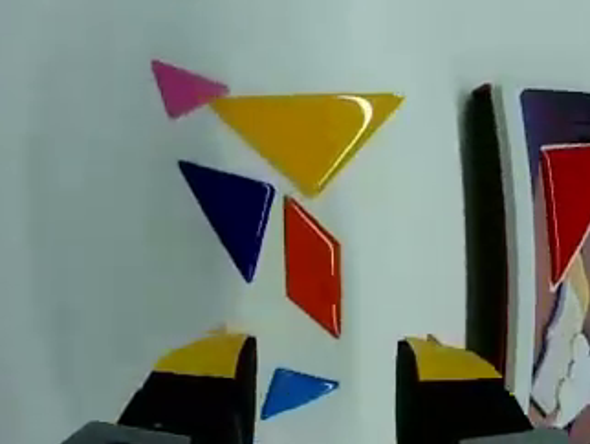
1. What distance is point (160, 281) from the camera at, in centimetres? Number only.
16
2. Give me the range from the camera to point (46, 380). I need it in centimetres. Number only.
16
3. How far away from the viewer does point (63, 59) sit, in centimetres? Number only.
15
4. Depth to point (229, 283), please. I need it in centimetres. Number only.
16
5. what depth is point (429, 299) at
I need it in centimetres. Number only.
16
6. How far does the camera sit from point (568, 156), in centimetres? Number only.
14
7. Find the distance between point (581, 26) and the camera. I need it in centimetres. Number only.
15
